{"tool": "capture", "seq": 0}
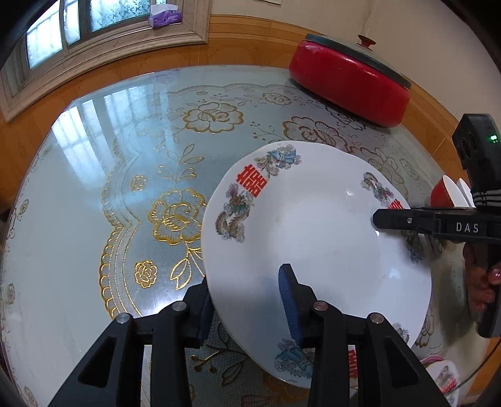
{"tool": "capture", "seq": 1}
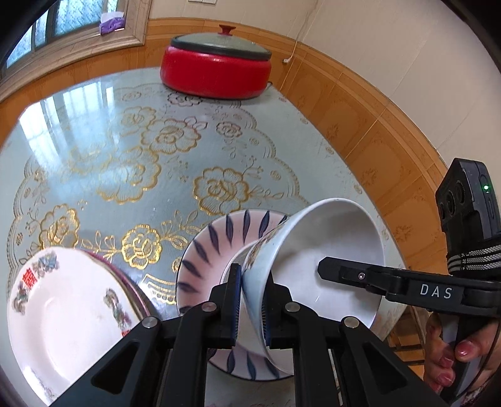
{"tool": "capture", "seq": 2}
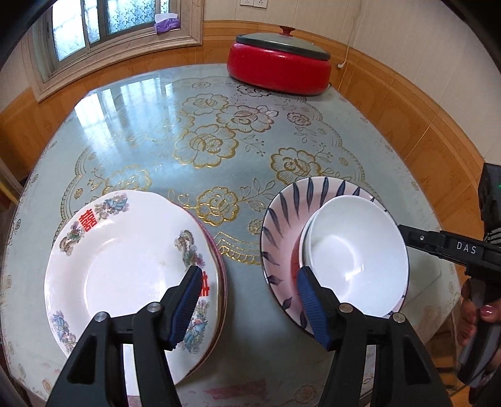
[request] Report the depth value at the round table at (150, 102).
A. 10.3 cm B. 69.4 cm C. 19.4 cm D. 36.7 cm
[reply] D.
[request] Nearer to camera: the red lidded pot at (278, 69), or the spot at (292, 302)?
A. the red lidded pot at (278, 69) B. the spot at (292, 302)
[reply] B.
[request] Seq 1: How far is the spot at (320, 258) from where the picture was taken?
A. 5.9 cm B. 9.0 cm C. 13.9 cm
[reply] C.
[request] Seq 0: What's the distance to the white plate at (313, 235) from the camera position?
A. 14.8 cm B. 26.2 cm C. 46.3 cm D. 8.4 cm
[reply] A.
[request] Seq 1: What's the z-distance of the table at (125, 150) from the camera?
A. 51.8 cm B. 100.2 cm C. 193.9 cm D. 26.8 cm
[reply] D.
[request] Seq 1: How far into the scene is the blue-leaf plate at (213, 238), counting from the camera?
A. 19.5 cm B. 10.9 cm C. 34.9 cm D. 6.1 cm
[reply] A.
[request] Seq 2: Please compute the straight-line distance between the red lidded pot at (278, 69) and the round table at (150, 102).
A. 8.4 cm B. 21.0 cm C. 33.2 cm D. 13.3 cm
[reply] C.
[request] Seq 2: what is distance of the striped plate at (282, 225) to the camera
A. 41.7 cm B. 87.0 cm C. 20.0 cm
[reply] C.
